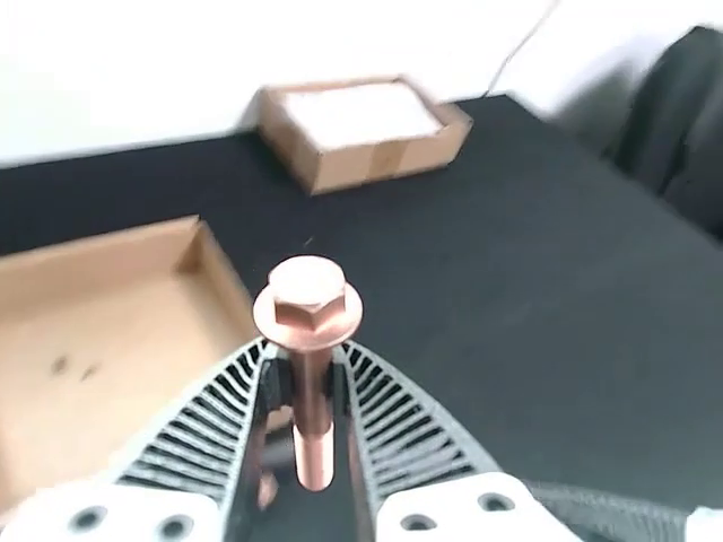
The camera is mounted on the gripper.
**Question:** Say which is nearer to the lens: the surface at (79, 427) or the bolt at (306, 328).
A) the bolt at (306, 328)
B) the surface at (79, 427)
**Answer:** A

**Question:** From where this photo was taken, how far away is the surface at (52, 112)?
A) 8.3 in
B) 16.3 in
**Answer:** B

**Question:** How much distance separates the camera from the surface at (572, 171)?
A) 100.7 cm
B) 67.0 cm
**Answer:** B

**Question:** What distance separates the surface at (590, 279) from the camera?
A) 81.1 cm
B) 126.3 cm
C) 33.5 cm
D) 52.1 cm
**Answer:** D

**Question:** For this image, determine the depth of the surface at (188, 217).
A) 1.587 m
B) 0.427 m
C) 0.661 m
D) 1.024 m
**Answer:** B

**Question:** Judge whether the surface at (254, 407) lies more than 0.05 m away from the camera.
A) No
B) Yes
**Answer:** B

